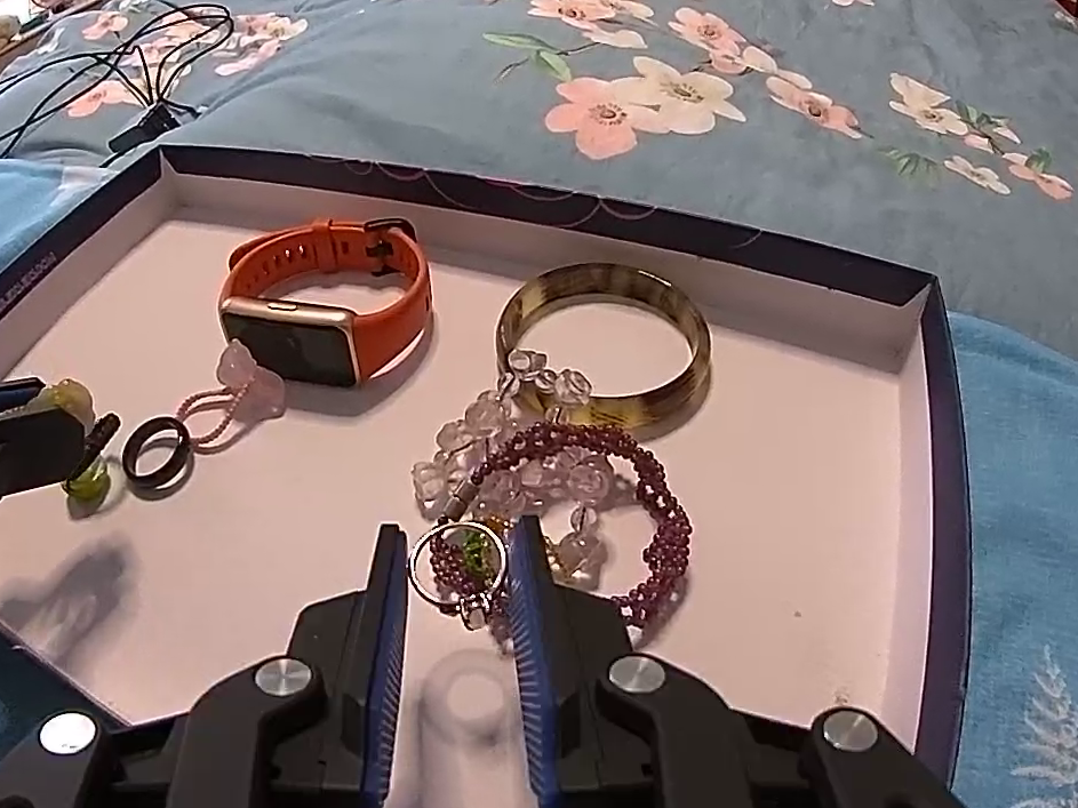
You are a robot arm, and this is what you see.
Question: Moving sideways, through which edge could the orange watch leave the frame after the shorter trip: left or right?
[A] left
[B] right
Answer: A

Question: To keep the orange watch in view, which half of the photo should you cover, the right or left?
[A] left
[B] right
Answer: B

